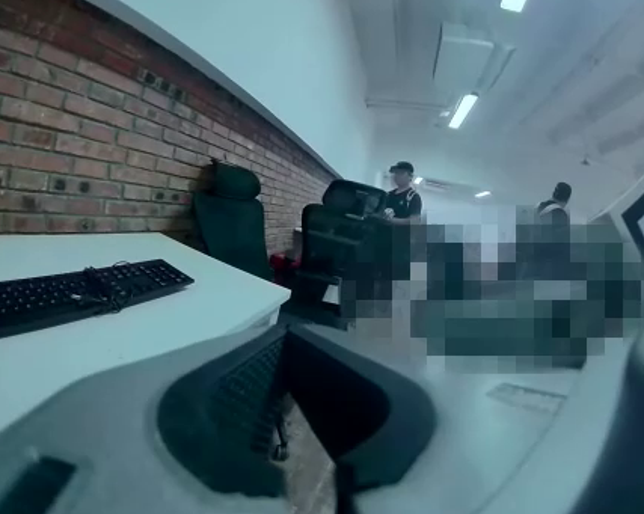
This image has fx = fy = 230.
Prompt: Not the pixel distance, the real one: how far is the surface at (226, 193) from the surface at (279, 32)?
Response: 90.6 cm

Prompt: Range to the surface at (226, 193)?
Response: 93.1 cm

Prompt: I want to know how far the surface at (315, 312) is from the surface at (94, 260).
Response: 107.3 cm

Prompt: What is the direct line distance between the surface at (266, 275) and the surface at (368, 83)?
Response: 348.2 cm

